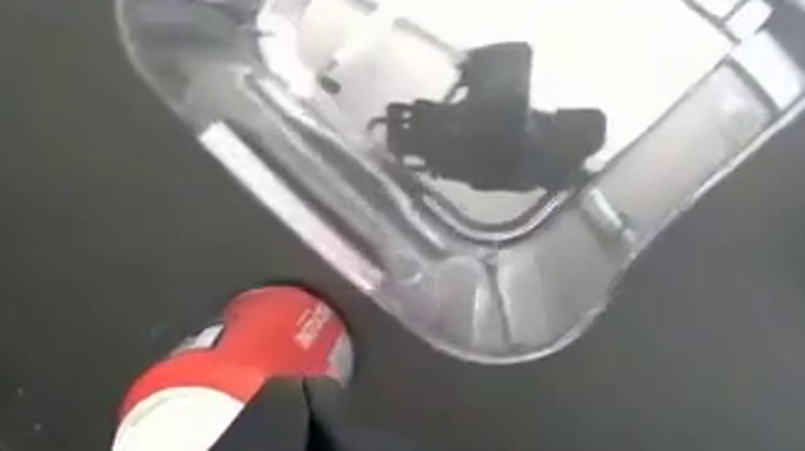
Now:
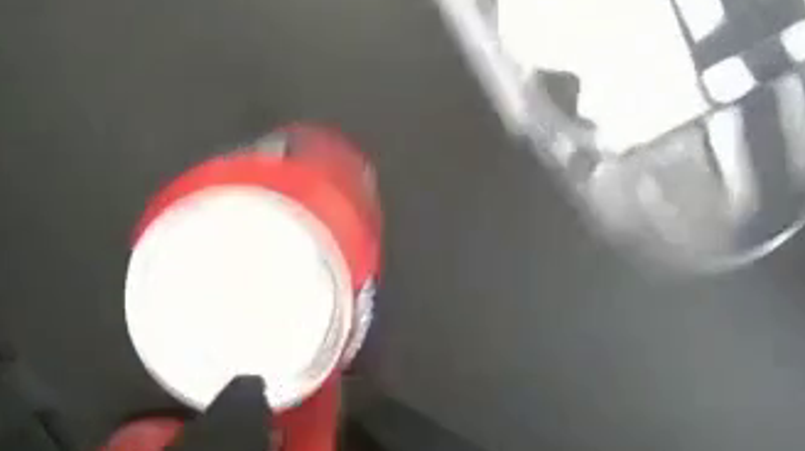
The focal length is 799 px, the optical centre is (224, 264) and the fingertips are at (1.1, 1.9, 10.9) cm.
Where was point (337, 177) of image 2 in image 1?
[263, 344]
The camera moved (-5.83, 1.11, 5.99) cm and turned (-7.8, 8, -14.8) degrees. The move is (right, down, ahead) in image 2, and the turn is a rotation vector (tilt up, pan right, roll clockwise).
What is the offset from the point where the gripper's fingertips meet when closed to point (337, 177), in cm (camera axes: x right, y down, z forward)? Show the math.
Same point in image 1: (263, 344)
Lens distortion: small
Without the rotation = (263, 344) rotated by (7.8, -8, 14.8) degrees = (145, 229)
Disparity in x = 145 − 337 = -192 px
Pixels from centre = 145 − 224 = -79 px
Depth = (focal length × move right − pixels from centre × move ahead) ÷ disparity = (799 × (-5.83) − (-79) × 5.99) ÷ (-192) = (-4658.17 − (-473.21)) ÷ (-192) = -4184.96 ÷ (-192) = 21.8 cm
Right of the camera = (x − centre x) × depth ÷ focal length = (337 − 224) × 21.8 ÷ 799 = 3.1 cm
Down from the camera = (y − centre y) × depth ÷ focal length = (177 − 264) × 21.8 ÷ 799 = -2.4 cm
Offset = (right, down, depth) − fingertips = (3.1, -2.4, 21.8) − (1.1, 1.9, 10.9) = (2.0, -4.3, 10.9) cm
Between the fingers? no
